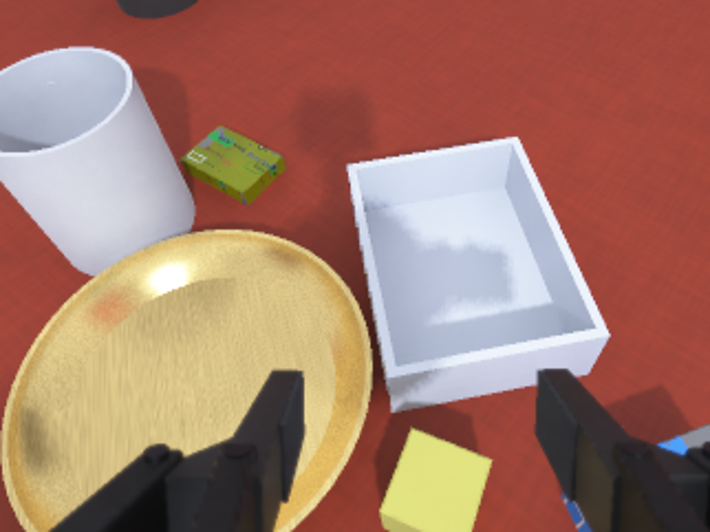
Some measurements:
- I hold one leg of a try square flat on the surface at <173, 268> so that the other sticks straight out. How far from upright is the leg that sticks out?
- around 45 deg
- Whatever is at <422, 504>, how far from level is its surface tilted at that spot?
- around 0 deg
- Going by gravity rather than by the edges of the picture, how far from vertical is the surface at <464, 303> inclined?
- around 90 deg
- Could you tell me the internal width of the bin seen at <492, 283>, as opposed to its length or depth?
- around 9.9 cm
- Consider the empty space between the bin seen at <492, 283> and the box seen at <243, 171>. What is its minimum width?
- around 6.5 cm
